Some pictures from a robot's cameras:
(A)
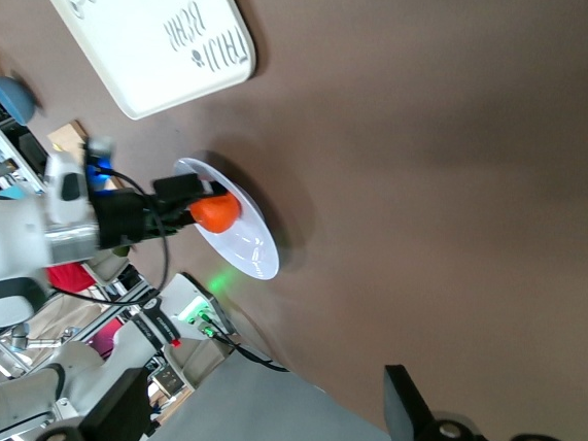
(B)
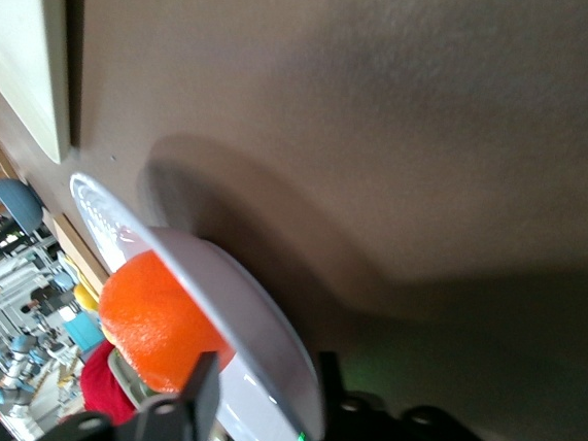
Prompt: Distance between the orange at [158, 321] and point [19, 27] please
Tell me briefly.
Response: Roughly 19.5cm.

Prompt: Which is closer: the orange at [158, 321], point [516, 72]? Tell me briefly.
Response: Point [516, 72] is nearer.

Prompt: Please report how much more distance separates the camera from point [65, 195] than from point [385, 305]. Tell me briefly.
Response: Roughly 39.0cm farther from the camera.

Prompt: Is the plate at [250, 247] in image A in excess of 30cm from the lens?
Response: yes

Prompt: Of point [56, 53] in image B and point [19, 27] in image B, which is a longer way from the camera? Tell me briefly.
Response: It would be point [19, 27] in image B.

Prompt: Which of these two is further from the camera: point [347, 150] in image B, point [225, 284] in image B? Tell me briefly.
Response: Point [225, 284] in image B is farther.

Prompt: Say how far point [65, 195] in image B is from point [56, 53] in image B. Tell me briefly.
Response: Approximately 37.3cm.

